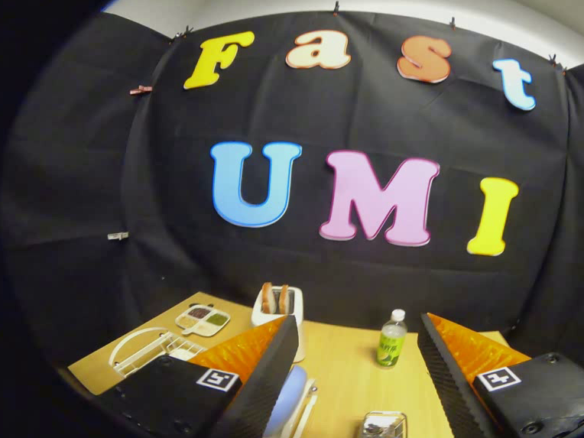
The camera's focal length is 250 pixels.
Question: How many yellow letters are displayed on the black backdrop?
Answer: Two.

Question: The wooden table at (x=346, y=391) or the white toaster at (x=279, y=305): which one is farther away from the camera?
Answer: The white toaster

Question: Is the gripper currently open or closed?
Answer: It is open.

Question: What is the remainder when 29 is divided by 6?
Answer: Five.

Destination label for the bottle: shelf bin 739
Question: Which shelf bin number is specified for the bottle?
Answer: The bottle is to go in shelf bin 739.

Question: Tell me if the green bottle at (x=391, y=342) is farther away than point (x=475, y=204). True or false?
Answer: False

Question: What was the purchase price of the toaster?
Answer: The photo cannot show that.

